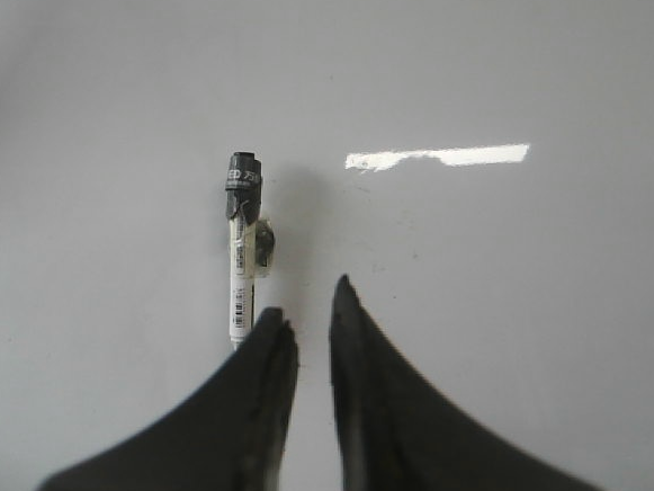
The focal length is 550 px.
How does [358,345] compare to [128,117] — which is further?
[128,117]

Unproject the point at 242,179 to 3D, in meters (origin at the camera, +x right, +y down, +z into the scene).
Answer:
(-0.049, -0.038, 0.317)

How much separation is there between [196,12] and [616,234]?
302mm

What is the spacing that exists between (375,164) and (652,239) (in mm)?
183

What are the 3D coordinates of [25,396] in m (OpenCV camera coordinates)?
(-0.197, 0.099, 0.365)

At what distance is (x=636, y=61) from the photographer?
1.148ft

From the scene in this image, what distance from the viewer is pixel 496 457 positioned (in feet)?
0.221

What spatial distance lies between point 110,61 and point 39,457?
0.262 m

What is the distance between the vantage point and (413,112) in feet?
1.149

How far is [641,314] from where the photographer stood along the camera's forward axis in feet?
1.194

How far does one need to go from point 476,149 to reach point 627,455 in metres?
0.222

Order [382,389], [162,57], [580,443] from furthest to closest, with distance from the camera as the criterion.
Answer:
1. [580,443]
2. [162,57]
3. [382,389]

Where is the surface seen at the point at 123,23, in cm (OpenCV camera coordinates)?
(-12.9, -14.1, 34.4)

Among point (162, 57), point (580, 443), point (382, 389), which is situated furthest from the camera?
point (580, 443)

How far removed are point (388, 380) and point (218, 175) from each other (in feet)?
0.927

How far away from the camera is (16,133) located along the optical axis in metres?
0.348

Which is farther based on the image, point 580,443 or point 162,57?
point 580,443

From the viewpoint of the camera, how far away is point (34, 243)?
35.4 centimetres

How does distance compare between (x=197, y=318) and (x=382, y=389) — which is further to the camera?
(x=197, y=318)

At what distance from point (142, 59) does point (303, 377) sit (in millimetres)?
230

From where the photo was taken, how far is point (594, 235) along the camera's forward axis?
359 millimetres

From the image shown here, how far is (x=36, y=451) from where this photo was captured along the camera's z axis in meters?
0.369

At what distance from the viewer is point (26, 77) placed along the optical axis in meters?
0.345
